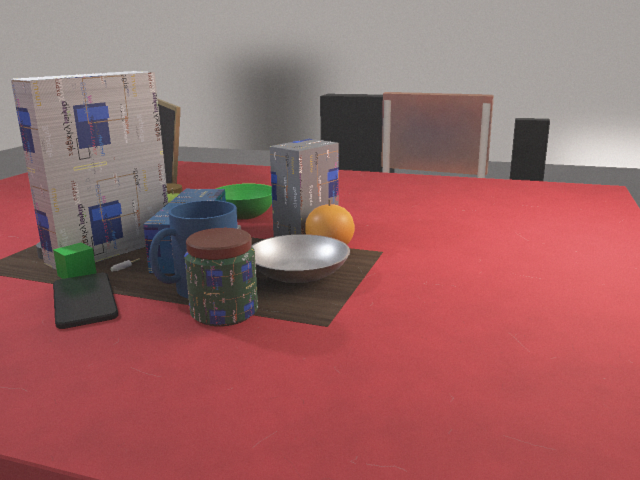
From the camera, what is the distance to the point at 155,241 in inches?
29.00

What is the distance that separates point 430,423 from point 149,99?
660 mm

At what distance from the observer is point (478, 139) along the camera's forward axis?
86.87 inches

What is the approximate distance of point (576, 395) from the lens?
0.558 metres

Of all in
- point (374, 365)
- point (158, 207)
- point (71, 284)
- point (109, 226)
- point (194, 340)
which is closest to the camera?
point (374, 365)

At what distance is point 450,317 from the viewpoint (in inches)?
28.11

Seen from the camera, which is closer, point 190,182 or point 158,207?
point 158,207

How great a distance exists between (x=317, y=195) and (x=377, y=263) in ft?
0.519

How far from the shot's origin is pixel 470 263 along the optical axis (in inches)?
34.63

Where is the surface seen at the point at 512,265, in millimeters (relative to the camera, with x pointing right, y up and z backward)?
(284, -38, -869)

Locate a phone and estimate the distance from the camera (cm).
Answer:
[83,300], 75.6 cm

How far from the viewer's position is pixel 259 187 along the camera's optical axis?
1167 millimetres

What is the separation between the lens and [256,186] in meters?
1.169

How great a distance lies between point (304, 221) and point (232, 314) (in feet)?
0.959

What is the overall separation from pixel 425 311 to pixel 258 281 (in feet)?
0.785

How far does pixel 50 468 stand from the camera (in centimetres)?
47.5

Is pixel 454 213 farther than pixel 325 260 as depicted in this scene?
Yes

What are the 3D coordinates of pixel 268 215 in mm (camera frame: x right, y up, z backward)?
(-99, 47, -1130)

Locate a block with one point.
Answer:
(74, 260)
